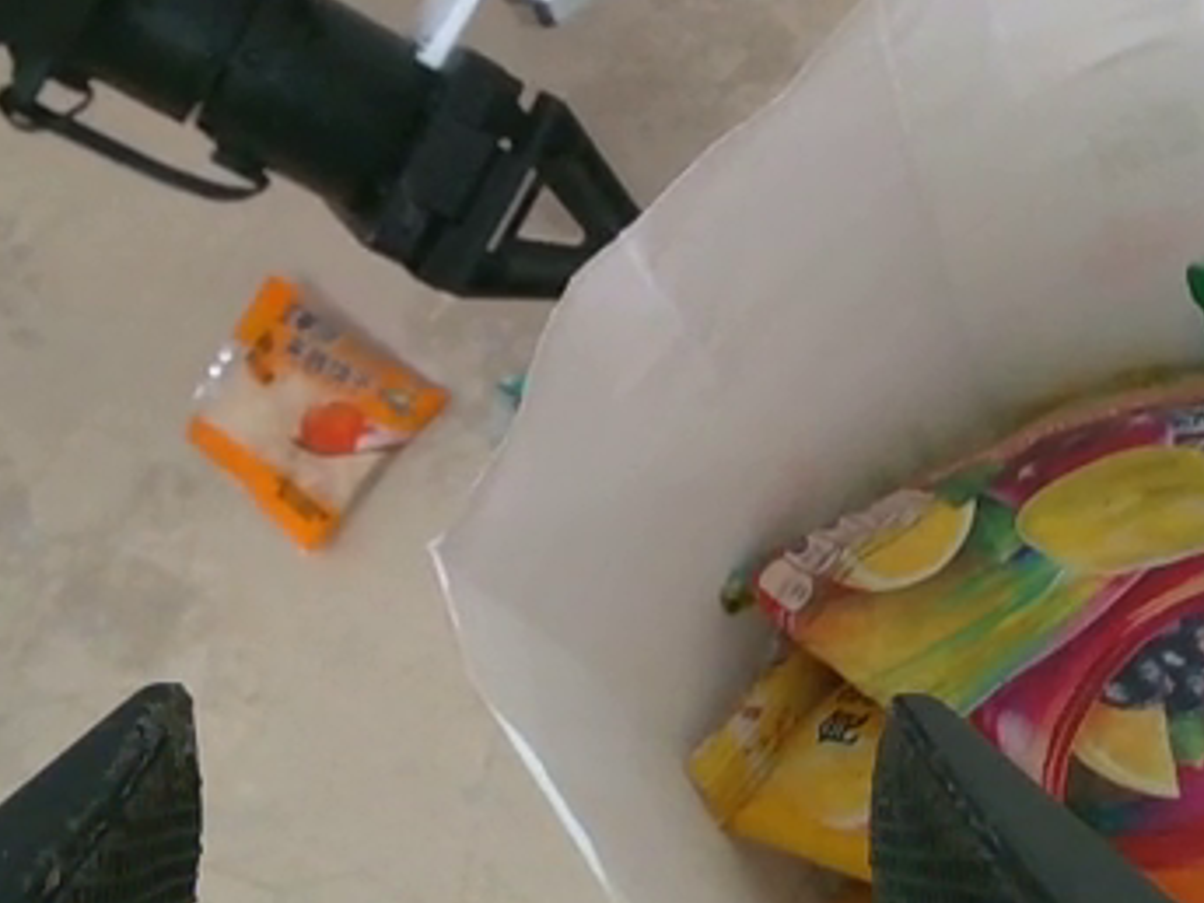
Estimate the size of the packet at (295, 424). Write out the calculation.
Actual size ≈ 7.4 cm
Edge pixels: (249, 489), (362, 333)
Size in pixels = √((362 − 249)² + (489 − 333)²) = 193 px
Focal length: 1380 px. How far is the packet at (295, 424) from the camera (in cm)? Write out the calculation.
Distance from the camera = focal length × actual size ÷ size in pixels = 1380 × 7.4 ÷ 193 = 52.9 cm
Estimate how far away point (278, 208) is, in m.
0.619
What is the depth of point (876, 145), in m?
0.238
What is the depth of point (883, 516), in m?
0.270
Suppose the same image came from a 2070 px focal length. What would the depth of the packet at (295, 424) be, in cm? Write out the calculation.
Distance from the camera = focal length × actual size ÷ size in pixels = 2070 × 7.4 ÷ 193 = 79.4 cm
